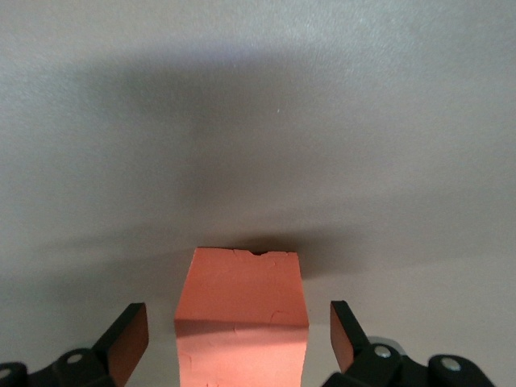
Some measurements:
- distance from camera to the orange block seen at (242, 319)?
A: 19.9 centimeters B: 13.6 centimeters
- B
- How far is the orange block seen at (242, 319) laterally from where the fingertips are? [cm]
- Right 0.3 centimeters.
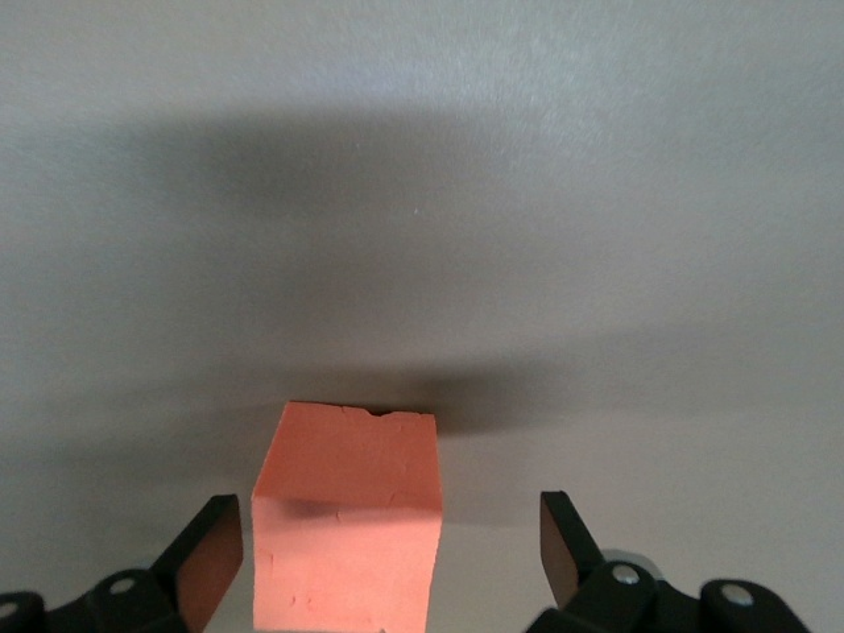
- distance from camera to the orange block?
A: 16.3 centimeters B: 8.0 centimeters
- A
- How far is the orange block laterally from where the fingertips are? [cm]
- Left 1.5 centimeters.
